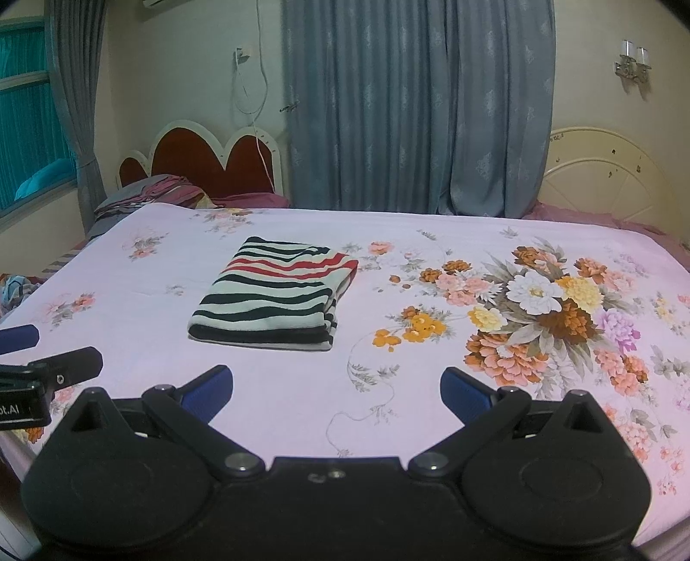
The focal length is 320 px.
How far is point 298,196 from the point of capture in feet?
6.340

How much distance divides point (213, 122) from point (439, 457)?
226.8cm

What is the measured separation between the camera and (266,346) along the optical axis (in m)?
0.446

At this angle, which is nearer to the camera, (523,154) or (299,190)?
(523,154)

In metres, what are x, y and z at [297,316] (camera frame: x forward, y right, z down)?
(0.433, -0.055, 0.033)

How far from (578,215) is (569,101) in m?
0.755

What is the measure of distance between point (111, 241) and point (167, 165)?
151.4 centimetres

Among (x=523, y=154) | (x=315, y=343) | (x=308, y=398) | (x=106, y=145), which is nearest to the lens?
(x=308, y=398)

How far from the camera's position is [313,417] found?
0.344 metres

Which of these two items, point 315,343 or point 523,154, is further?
point 523,154

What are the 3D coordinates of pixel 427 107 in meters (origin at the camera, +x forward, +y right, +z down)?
(1.541, 0.500, -1.036)

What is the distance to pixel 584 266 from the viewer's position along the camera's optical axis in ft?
1.890

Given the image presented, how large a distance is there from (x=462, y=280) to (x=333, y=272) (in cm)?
24.2

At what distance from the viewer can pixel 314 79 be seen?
1.555m

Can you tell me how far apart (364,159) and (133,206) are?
52.85 inches

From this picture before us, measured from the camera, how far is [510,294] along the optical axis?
0.514m

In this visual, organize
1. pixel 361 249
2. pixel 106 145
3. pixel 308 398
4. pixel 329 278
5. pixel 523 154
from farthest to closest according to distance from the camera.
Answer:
pixel 106 145
pixel 523 154
pixel 361 249
pixel 329 278
pixel 308 398

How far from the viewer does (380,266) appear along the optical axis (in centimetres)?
63.3

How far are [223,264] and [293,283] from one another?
0.748 feet

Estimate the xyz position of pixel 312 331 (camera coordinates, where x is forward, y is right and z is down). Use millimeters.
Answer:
(430, -35, 53)

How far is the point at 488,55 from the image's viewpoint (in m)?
1.268

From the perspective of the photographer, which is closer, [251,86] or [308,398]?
[308,398]

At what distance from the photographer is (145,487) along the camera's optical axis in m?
0.042
